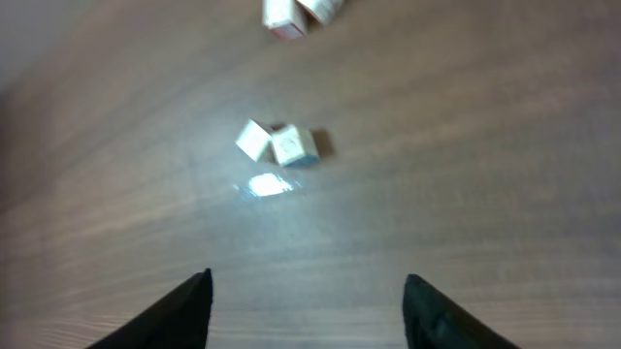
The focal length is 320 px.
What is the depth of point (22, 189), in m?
0.626
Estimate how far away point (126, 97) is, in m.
0.474
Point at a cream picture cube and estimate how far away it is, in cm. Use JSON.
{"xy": [296, 153], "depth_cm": 28.6}
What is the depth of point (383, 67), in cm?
28.4
